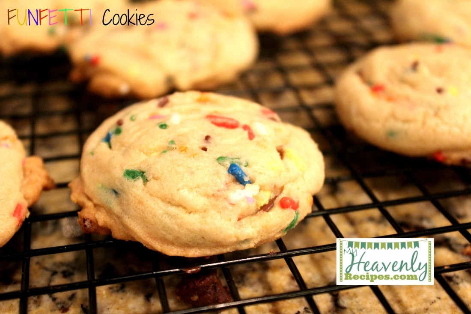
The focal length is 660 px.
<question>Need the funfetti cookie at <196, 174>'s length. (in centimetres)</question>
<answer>5.4</answer>
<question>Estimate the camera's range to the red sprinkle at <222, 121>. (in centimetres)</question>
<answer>15.2</answer>
